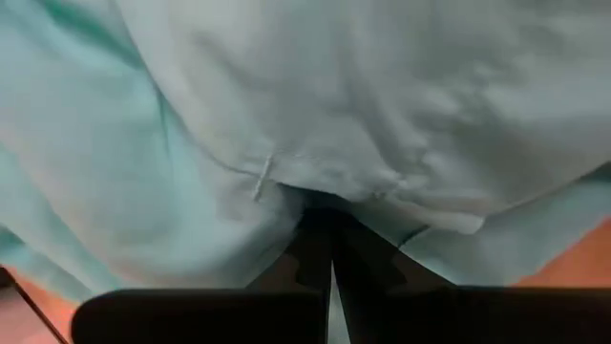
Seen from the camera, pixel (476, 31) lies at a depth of 0.070 metres.
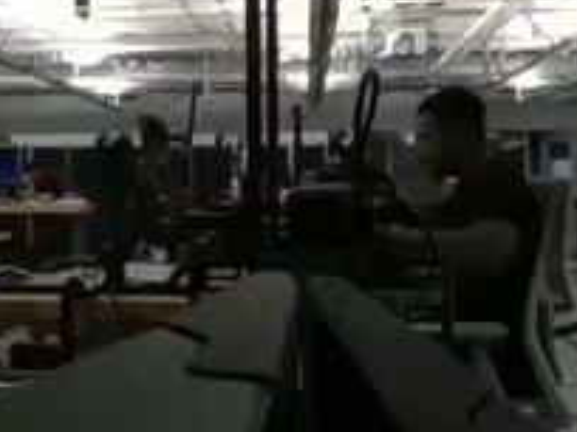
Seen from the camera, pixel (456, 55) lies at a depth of 5.606 metres.
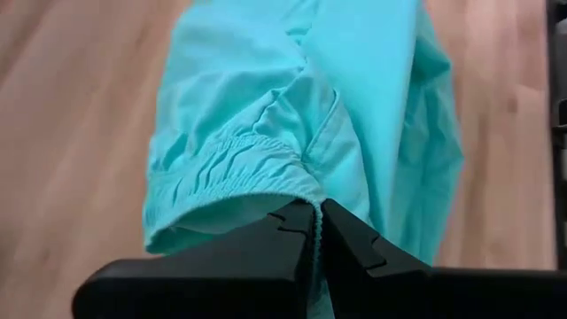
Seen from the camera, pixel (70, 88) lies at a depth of 0.311 metres.
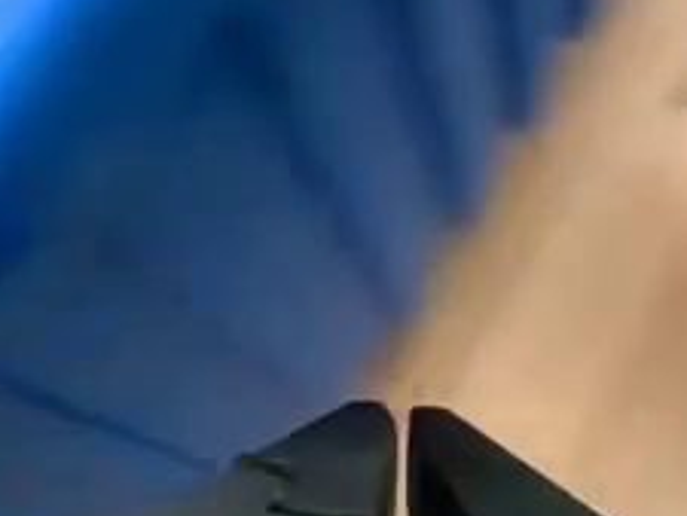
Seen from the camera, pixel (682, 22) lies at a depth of 0.332 metres.
